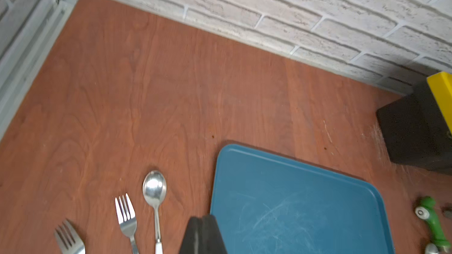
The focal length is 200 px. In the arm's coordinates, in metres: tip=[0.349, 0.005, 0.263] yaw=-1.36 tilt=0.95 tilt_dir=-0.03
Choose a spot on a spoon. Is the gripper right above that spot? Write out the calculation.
Spoon: at (153, 185)
Spot straight below the gripper: (154, 210)
Error right in the picture ≈ -0.006 m
Error up in the picture ≈ 0.033 m
Picture right, in the arm's axes = (cos(yaw), sin(yaw)) = (cos(-1.36), sin(-1.36)) = (0.209, -0.978)
Picture up, in the arm's axes = (-sin(yaw), cos(yaw)) = (0.978, 0.209)
Move = error right × picture right + error up × picture up = -0.006 × (0.209, -0.978) + 0.033 × (0.978, 0.209) = (0.031, 0.013) m
Target = tip + move = (0.349, 0.005) + (0.031, 0.013) = (0.380, 0.018) m
Length of the move = √(0.031² + 0.013²) = 0.034 m
Lined up (within 0.02 m)? 0.034 ≥ 0.02, so no
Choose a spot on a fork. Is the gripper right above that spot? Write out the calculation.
Fork: at (71, 244)
Spot straight below the gripper: (154, 210)
Error right in the picture ≈ -0.104 m
Error up in the picture ≈ -0.036 m
Picture right, in the arm's axes = (cos(yaw), sin(yaw)) = (cos(-1.36), sin(-1.36)) = (0.209, -0.978)
Picture up, in the arm's axes = (-sin(yaw), cos(yaw)) = (0.978, 0.209)
Move = error right × picture right + error up × picture up = -0.104 × (0.209, -0.978) + (-0.036) × (0.978, 0.209) = (-0.057, 0.094) m
Target = tip + move = (0.349, 0.005) + (-0.057, 0.094) = (0.292, 0.099) m
Length of the move = √((-0.057)² + 0.094²) = 0.110 m
Lined up (within 0.02 m)? 0.110 ≥ 0.02, so no
